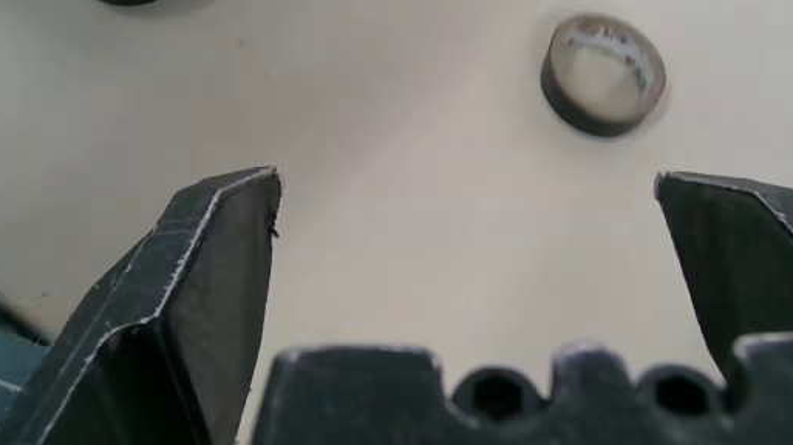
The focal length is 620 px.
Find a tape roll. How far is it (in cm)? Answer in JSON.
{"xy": [603, 79], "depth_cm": 27.0}
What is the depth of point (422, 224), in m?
0.244
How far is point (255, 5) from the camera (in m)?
0.279
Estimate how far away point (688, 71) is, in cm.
28.7
